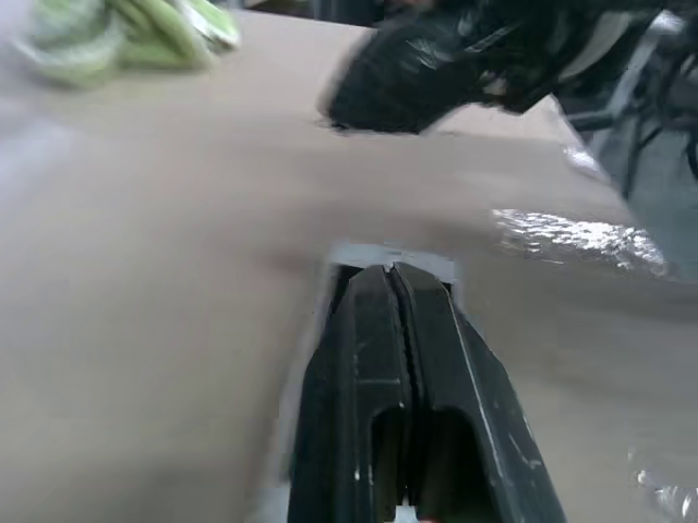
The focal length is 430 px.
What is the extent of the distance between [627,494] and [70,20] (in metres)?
0.41

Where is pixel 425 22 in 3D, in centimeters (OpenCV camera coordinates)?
(2.3, -7.0, 12.5)

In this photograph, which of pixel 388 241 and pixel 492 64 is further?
pixel 388 241

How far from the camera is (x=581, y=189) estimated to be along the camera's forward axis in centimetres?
27.4

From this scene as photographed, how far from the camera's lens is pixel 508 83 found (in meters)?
0.14

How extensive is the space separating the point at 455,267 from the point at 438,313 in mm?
138

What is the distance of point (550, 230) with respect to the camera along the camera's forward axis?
235 mm

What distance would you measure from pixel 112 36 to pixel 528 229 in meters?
0.31

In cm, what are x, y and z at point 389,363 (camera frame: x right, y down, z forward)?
(0.6, 1.5, 6.2)

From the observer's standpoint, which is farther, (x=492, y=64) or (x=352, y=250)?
(x=352, y=250)

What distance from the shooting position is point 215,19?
0.39 m

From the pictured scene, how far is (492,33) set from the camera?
12.7cm

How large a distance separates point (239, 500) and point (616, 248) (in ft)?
0.71

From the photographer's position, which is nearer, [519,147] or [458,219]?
[458,219]

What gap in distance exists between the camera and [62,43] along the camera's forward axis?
291mm

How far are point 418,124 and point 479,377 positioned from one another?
9.6cm

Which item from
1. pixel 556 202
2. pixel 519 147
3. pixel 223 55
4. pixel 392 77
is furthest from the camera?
pixel 223 55

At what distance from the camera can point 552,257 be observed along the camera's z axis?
0.712 ft

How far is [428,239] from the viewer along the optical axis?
21.9 cm

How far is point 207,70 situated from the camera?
0.37m

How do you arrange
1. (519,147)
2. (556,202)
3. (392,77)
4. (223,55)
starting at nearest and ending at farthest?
(392,77) < (556,202) < (519,147) < (223,55)

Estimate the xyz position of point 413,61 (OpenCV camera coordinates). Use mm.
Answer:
(19, -58, 124)
